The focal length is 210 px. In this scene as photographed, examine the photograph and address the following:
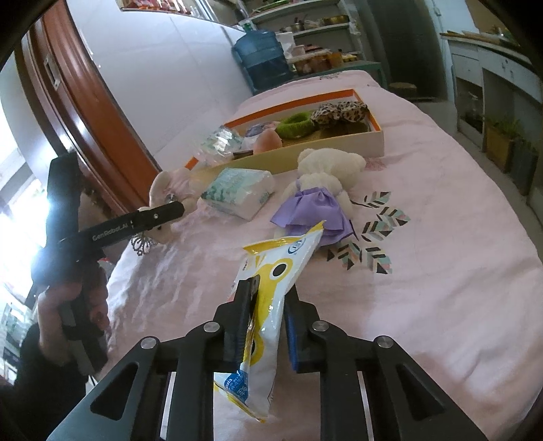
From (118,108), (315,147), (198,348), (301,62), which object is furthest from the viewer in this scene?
(301,62)

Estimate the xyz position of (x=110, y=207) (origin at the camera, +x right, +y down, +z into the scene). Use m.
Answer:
(-0.396, -0.063, 0.415)

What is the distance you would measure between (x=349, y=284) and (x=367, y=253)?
0.088ft

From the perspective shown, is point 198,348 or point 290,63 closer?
point 198,348

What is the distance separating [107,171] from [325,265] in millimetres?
440

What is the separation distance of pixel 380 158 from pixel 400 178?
4.1 cm

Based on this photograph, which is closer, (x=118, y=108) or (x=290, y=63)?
(x=118, y=108)

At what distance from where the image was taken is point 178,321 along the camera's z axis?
0.501 ft

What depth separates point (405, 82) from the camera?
133.7cm

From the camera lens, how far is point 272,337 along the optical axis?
0.287 ft

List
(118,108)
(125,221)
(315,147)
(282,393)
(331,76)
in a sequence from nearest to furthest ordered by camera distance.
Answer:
(282,393) < (125,221) < (315,147) < (118,108) < (331,76)

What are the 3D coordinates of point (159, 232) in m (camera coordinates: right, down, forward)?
(-0.122, 0.001, 0.213)

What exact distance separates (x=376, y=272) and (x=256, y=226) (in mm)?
115

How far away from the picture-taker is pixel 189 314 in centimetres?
15.4

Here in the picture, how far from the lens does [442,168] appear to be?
0.15 meters

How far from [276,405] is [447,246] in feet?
0.49

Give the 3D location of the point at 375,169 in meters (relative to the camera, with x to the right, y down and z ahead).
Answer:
(0.110, -0.065, 0.189)

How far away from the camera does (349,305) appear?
11.5 cm

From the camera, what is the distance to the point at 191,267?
19.2 cm

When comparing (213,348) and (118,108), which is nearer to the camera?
(213,348)

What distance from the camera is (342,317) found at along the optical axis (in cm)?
11.1

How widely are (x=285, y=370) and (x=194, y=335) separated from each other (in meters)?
0.06

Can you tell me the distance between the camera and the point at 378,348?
0.199 ft
